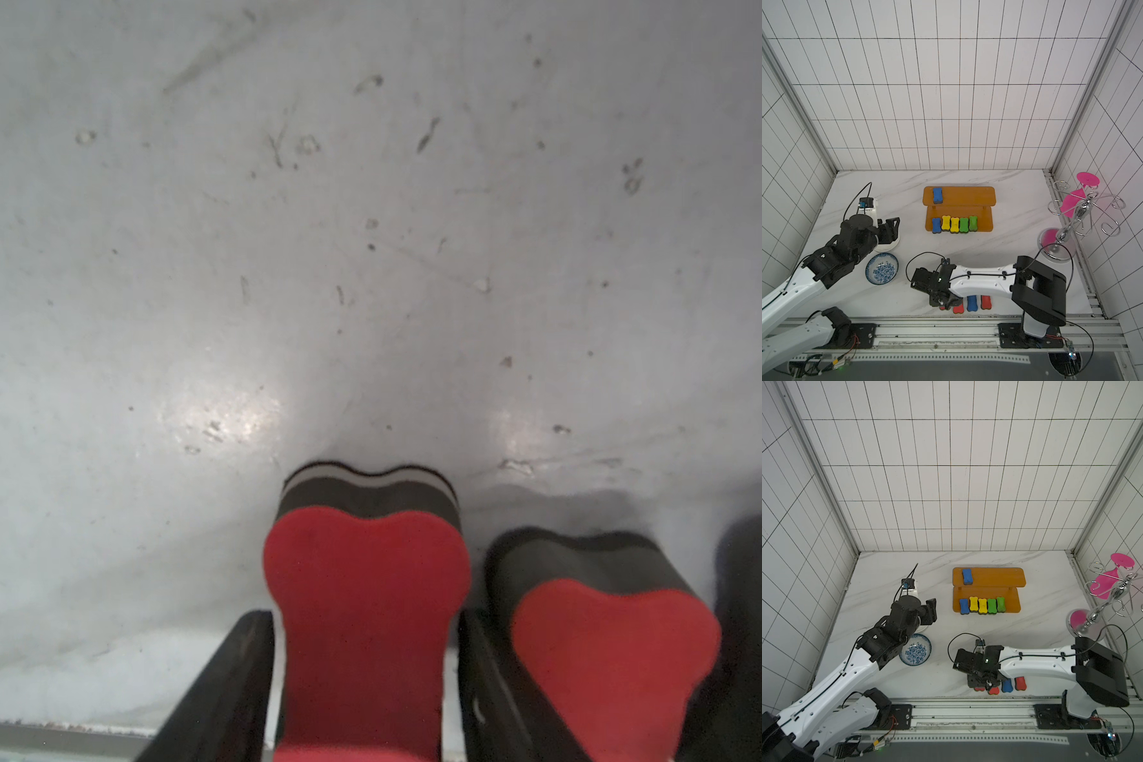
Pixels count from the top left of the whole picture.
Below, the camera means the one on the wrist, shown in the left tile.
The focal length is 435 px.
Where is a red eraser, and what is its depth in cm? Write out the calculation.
Location: (366, 644)
Opposite edges: (282, 618), (452, 618)
Apparent size = 452 − 282 = 170 px
Actual size ≈ 3.2 cm
Depth = focal length × actual size ÷ apparent size = 435 × 3.2 ÷ 170 = 8.2 cm
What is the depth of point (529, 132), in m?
0.074
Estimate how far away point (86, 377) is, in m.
0.092
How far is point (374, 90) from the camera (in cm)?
7.3
